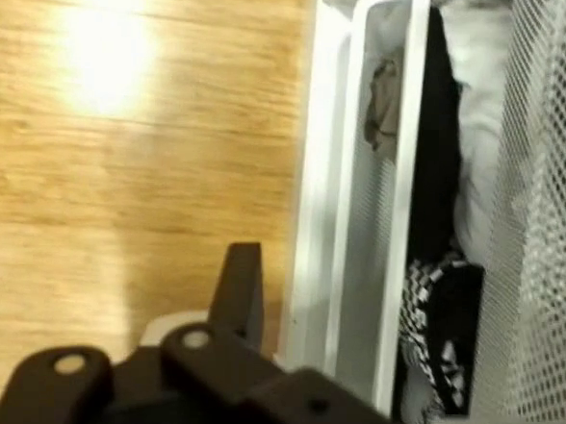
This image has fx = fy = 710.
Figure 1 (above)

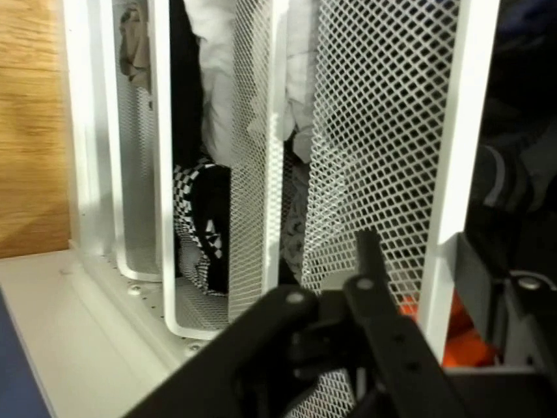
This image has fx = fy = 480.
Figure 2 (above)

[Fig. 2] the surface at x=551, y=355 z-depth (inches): 3.4
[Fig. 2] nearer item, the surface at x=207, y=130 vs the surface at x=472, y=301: surface at x=472, y=301
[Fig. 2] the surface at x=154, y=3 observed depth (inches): 18.2
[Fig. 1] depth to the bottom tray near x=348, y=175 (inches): 27.0
